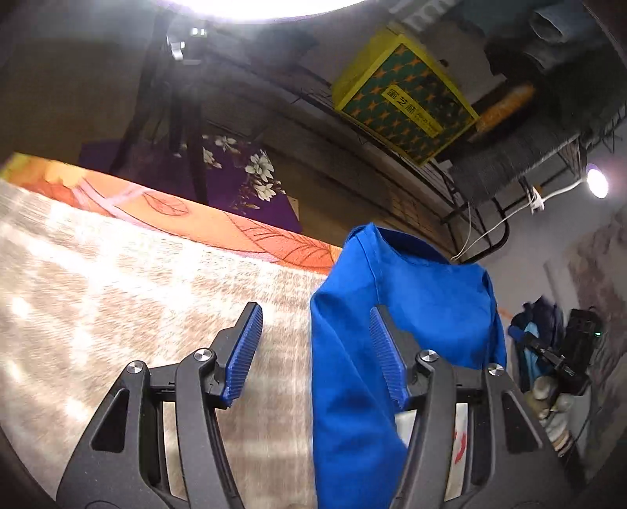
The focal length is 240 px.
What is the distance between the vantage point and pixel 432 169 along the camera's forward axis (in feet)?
2.587

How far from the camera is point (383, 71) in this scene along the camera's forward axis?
16.86 inches

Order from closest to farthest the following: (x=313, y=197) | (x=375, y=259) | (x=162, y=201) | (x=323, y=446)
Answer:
(x=323, y=446), (x=162, y=201), (x=375, y=259), (x=313, y=197)

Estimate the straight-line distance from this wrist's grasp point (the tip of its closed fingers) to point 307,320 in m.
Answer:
0.013

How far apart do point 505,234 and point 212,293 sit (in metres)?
1.244

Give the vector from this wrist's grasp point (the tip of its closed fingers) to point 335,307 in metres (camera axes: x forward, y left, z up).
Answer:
(0.006, -0.011, 0.001)

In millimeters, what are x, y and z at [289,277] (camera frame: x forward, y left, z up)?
(148, 16, -18)

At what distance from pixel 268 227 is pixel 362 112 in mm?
511

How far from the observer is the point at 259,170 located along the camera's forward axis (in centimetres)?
37.2

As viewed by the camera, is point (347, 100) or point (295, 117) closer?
point (347, 100)

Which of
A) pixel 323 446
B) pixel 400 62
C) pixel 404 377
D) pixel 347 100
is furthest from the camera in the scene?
pixel 347 100

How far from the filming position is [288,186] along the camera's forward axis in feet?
2.112

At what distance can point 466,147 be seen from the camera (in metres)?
0.587

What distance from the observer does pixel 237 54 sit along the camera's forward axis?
1.405 feet

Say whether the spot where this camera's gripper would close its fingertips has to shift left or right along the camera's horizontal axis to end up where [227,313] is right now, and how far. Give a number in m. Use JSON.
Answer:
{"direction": "left", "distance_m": 0.045}

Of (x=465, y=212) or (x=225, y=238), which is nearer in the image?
(x=225, y=238)

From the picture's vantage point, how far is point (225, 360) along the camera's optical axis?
72 millimetres

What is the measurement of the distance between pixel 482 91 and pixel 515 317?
750 mm

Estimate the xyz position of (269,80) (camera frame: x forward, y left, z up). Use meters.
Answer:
(0.468, 0.111, 0.398)

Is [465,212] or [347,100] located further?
[465,212]

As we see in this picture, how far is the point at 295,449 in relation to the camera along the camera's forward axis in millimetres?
95

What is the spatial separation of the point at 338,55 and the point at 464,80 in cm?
45.0

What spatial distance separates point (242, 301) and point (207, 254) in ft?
0.106

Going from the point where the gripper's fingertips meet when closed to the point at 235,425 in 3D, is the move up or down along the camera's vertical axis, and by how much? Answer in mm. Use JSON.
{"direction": "down", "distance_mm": 51}

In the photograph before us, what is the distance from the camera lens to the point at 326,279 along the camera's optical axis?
0.147 meters

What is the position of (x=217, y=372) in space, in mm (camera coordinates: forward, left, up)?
(67, 32, -41)

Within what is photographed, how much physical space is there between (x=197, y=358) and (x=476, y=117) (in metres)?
0.772
